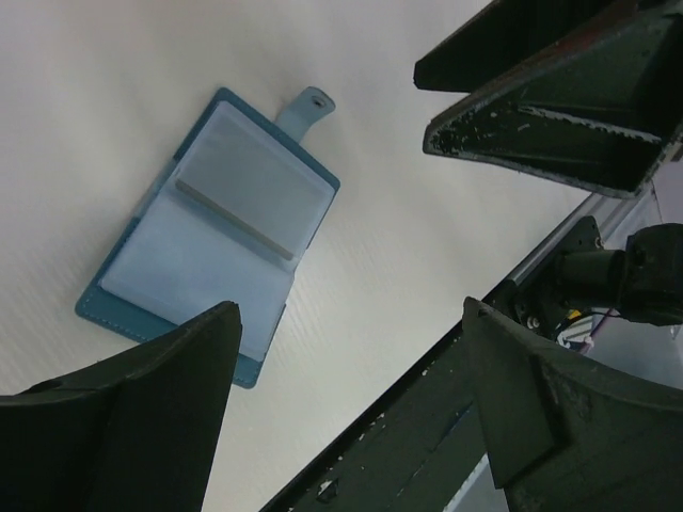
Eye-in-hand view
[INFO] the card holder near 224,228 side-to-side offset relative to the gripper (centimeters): left 7.5
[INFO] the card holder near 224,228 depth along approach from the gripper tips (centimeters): 9.1
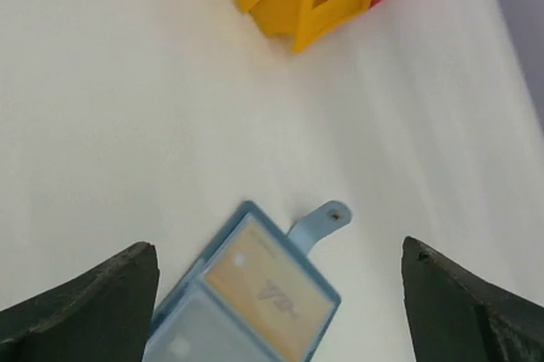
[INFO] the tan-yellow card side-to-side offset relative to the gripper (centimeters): left 1.3
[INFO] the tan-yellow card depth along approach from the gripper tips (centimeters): 7.8
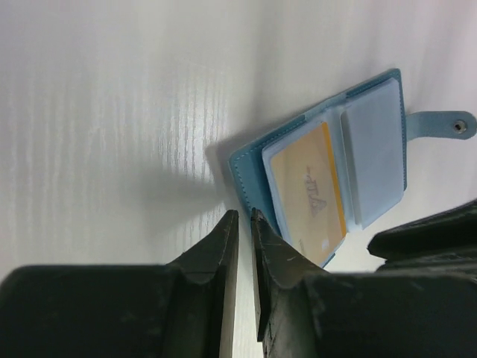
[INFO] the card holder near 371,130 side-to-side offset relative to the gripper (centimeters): right 8.7
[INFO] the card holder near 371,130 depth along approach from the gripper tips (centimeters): 7.3
